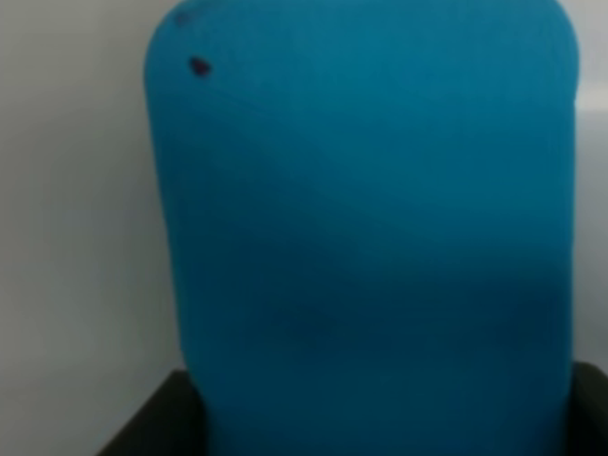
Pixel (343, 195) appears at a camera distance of 10 cm.
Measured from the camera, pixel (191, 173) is 10 cm away.
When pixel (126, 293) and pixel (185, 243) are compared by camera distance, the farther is pixel (126, 293).
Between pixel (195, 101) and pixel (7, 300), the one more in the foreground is pixel (195, 101).
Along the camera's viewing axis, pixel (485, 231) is 10 cm out.
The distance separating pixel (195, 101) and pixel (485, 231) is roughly 4 cm.
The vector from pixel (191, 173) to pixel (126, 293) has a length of 3 cm.
